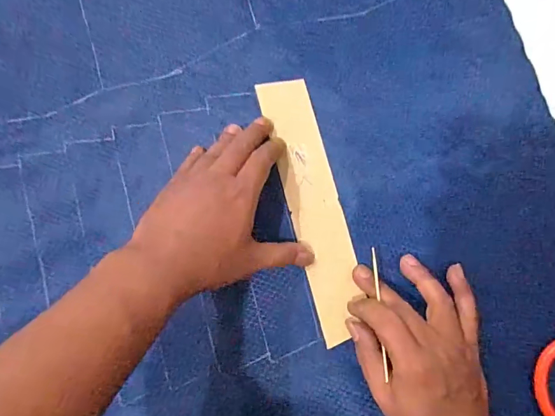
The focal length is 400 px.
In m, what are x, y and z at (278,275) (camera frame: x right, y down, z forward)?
(0.001, 0.060, 0.357)

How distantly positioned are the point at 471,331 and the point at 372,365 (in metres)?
0.085

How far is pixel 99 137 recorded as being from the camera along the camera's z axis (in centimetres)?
40.8

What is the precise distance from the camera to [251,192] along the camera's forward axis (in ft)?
0.997

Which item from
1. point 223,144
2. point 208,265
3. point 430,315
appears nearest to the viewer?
point 208,265

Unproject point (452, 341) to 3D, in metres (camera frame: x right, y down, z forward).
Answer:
(0.135, 0.103, 0.294)

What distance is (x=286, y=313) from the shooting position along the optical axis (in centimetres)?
35.6

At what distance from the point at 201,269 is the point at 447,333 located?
7.56 inches

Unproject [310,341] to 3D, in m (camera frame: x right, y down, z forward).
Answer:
(0.030, 0.120, 0.352)

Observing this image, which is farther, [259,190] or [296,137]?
[296,137]

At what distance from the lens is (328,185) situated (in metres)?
0.356

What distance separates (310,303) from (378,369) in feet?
0.259

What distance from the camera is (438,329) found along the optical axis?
0.975 ft

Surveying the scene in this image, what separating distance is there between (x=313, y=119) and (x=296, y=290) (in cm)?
15.6

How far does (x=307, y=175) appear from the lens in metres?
0.361

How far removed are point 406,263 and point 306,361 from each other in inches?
4.90

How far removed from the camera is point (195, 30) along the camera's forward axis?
411 mm

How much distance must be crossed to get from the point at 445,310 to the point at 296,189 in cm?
16.3

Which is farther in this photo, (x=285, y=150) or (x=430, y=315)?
(x=285, y=150)

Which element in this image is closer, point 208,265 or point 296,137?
point 208,265

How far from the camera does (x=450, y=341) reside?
0.294 m

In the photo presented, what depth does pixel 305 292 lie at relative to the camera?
0.355 m

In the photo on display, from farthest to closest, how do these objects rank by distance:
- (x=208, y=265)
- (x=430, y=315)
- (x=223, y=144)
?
(x=223, y=144) > (x=430, y=315) > (x=208, y=265)
